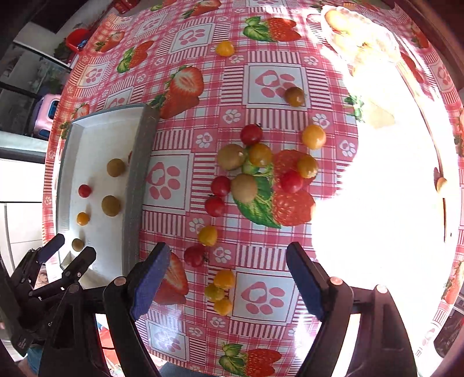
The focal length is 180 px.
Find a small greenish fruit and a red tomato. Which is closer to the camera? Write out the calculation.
Small greenish fruit: pixel (77, 244), depth ≈ 21.4 cm
Red tomato: pixel (195, 255), depth ≈ 16.9 cm
Comparison: 16.9 < 21.4
Closer: red tomato
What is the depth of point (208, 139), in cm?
18.5
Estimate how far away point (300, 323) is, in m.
0.157
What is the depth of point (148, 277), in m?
0.078
